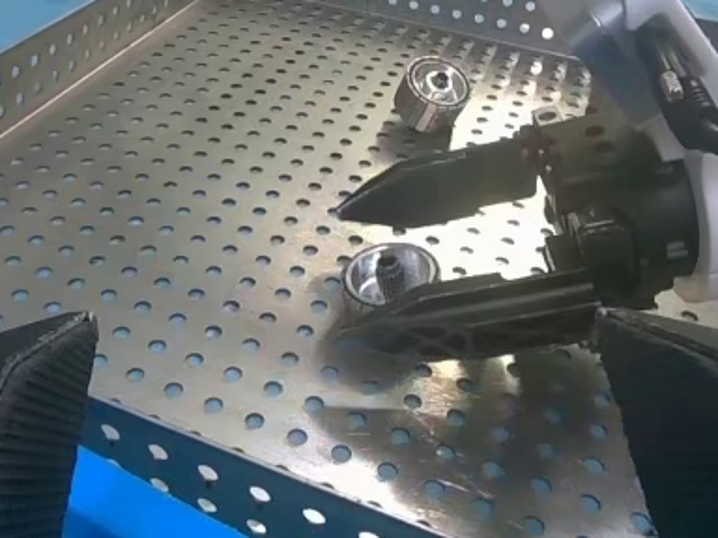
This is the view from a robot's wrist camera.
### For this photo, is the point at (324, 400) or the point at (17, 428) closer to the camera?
the point at (17, 428)

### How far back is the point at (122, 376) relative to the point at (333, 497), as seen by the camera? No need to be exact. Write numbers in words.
sixty-six millimetres

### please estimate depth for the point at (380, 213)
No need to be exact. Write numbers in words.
two hundred ninety-five millimetres

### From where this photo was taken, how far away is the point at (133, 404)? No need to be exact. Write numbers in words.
two hundred thirty-two millimetres

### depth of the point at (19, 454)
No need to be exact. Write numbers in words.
seventy-two millimetres

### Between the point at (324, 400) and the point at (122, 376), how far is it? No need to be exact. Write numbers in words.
sixty-eight millimetres

